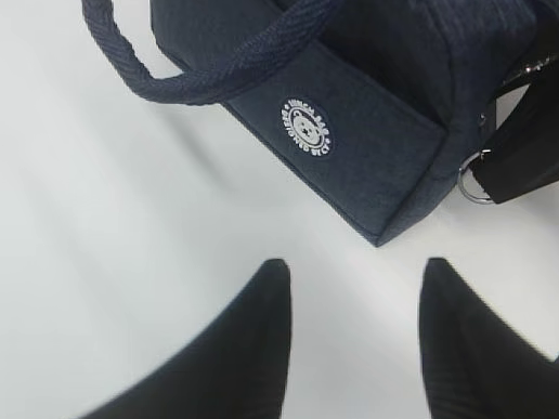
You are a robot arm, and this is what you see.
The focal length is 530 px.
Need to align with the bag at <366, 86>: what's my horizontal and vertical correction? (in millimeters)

right: 5 millimetres / up: 21 millimetres

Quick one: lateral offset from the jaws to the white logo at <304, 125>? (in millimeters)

left: 26 millimetres

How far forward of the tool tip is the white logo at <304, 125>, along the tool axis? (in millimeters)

167 millimetres

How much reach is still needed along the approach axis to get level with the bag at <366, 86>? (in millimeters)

130 millimetres

